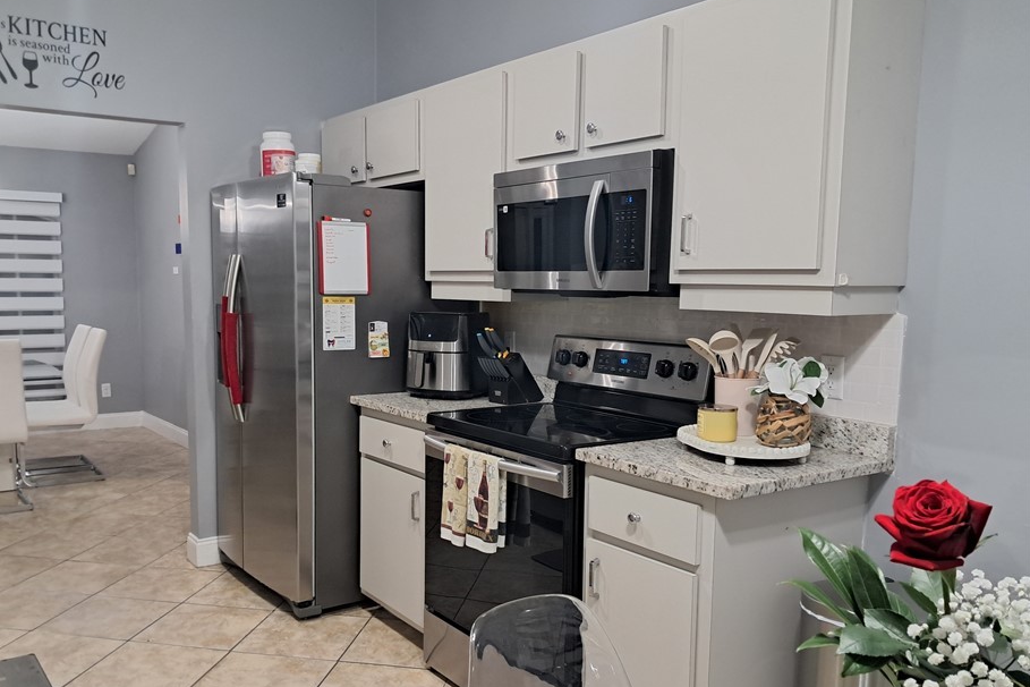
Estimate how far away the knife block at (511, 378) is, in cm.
346.7
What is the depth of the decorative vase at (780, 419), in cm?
237.8
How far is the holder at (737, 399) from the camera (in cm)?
262.9
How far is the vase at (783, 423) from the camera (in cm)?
237.8
